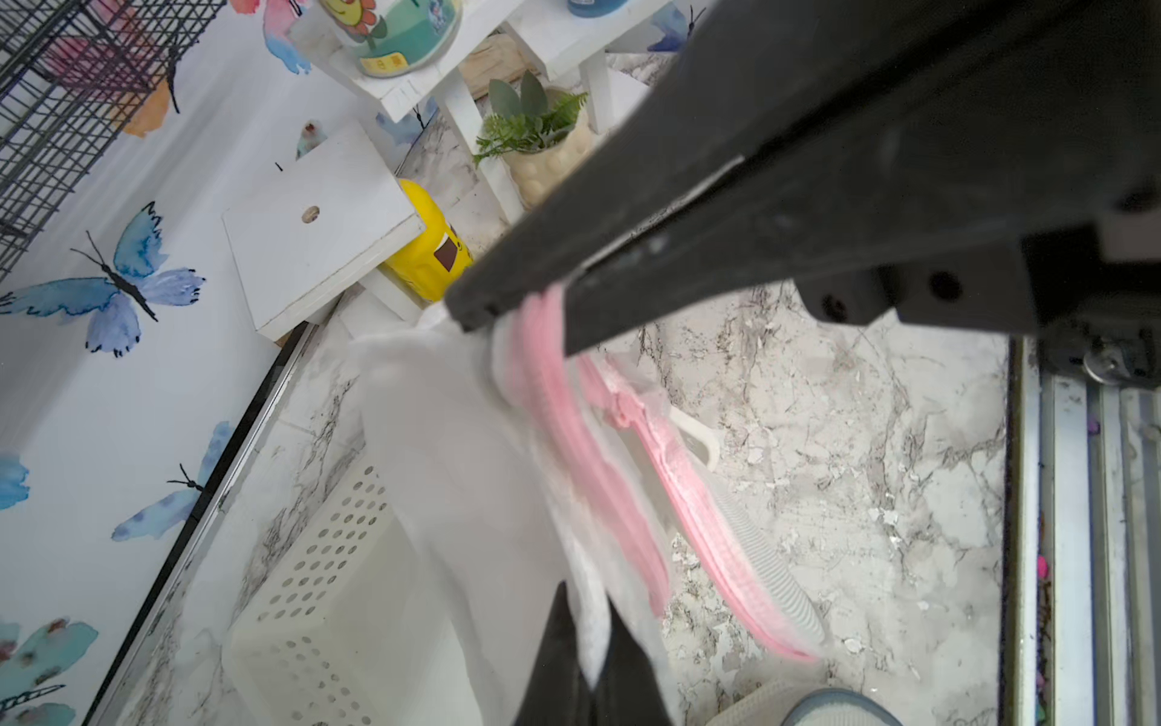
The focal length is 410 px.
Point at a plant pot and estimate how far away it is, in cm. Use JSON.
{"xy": [538, 170], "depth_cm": 42.2}
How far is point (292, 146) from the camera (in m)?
0.484
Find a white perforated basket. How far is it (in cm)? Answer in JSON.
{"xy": [340, 651], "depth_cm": 36.5}
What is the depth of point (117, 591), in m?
0.429
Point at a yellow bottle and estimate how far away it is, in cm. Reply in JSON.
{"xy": [433, 261], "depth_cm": 39.3}
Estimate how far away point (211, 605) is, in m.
0.415
